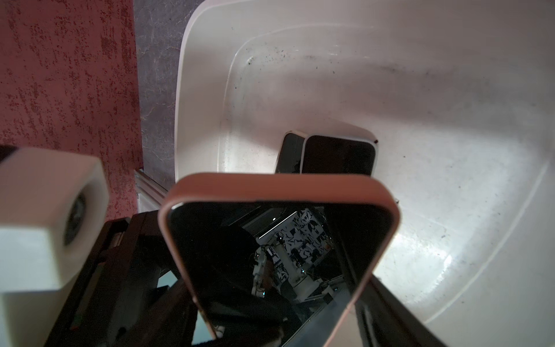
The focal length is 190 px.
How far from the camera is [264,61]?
256mm

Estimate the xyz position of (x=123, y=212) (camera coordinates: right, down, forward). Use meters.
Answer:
(-0.476, 0.127, 0.615)

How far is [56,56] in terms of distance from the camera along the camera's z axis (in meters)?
0.42

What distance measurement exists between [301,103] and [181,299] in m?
0.21

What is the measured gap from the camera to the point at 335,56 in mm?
204

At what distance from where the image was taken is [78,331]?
88 mm

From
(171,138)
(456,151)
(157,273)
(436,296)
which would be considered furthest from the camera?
(171,138)

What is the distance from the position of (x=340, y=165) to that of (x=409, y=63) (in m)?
0.10

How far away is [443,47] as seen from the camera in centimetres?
15.5

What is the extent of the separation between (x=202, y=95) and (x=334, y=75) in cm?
17.5

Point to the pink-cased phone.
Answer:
[278, 240]

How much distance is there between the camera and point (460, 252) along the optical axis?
17.2 centimetres

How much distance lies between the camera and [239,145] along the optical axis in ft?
1.02

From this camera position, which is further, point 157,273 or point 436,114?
point 436,114

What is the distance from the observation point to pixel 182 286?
0.274ft

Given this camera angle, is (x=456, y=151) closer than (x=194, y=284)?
No

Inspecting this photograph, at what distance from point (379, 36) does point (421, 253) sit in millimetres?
197

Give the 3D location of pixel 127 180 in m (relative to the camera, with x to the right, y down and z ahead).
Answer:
(-0.449, 0.030, 0.597)
